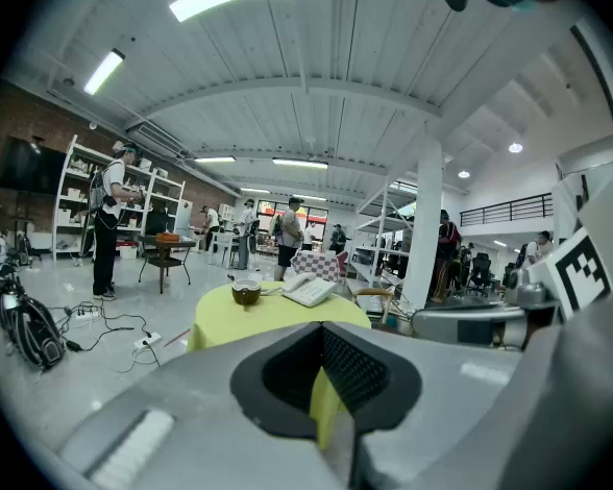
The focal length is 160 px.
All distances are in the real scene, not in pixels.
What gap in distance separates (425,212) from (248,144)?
3594 mm

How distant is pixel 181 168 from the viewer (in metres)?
3.628

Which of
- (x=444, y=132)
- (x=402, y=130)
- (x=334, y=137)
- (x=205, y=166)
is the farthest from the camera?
(x=205, y=166)

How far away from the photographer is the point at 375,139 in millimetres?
2167

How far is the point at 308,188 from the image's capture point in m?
4.726

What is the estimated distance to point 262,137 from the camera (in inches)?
106.79

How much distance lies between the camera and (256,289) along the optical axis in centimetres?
50.8

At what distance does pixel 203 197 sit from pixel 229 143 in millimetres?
2275

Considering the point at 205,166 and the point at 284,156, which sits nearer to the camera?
the point at 284,156

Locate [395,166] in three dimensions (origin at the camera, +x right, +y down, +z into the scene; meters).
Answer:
(1.759, -1.565, 2.644)

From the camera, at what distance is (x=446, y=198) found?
4.051 m

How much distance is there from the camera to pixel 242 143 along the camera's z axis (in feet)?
9.864

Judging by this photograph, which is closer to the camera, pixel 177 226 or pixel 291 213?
pixel 291 213

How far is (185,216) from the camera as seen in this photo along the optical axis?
3.894 metres

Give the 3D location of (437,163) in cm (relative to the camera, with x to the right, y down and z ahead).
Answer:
(165.3, -103.8, 148.4)

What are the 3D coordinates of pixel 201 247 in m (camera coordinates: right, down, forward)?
(-3.365, 0.100, 4.579)

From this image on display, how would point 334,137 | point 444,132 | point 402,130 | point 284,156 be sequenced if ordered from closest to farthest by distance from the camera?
point 444,132 → point 402,130 → point 334,137 → point 284,156

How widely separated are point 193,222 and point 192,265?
2.064 metres

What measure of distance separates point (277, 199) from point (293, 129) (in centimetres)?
274.1

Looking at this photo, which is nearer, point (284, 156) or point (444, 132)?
point (444, 132)

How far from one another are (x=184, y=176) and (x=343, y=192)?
4.888 m

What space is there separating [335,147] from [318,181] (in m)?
1.847

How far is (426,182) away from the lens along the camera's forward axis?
5.000 ft
